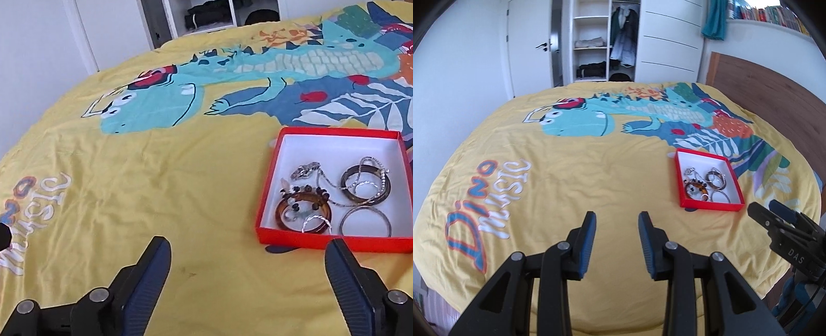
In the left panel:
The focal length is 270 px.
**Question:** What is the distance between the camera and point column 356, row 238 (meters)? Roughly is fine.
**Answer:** Roughly 0.26m from the viewpoint.

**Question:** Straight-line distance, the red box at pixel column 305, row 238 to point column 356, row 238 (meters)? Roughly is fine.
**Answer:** Looks like 0.06m.

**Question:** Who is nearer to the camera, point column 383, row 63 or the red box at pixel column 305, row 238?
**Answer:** The nearer one is the red box at pixel column 305, row 238.

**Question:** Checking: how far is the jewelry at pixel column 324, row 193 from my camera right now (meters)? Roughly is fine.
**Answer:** Approximately 0.35m.

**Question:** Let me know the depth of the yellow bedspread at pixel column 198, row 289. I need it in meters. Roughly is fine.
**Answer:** Maybe 0.31m.

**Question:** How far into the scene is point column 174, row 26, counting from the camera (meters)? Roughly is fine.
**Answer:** About 1.55m.

